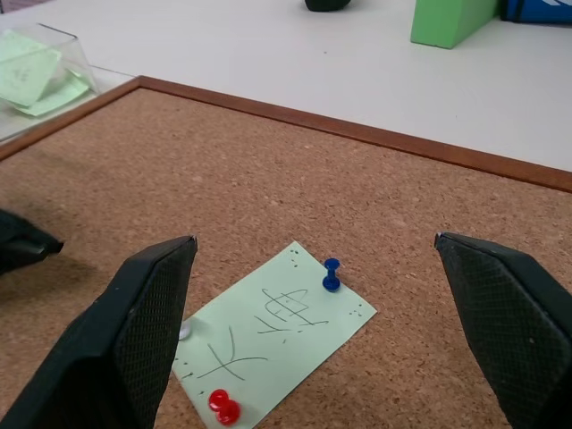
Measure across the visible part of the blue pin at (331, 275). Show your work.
Actual span ≈ 1.5 cm
Edges: (331, 257), (331, 291)
Span in the image = 291 - 257 = 34 px
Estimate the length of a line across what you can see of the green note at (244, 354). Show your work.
Actual span ≈ 7.3 cm
Edges: (189, 397), (338, 281)
Span in the image = √((338 - 189)² + (397 - 281)²) = 189 px
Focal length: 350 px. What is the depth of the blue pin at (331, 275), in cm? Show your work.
Distance = focal length × actual span / span in the image = 350 × 1.5 / 34 = 15.4 cm
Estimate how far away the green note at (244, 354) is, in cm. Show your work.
Distance = focal length × actual span / span in the image = 350 × 7.3 / 189 = 13.5 cm
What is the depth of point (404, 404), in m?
0.117
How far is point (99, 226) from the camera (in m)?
0.190
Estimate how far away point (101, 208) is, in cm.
20.0
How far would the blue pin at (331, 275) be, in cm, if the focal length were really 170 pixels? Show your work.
Distance = focal length × actual span / span in the image = 170 × 1.5 / 34 = 7.5 cm
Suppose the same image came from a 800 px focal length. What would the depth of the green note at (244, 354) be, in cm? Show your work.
Distance = focal length × actual span / span in the image = 800 × 7.3 / 189 = 30.9 cm
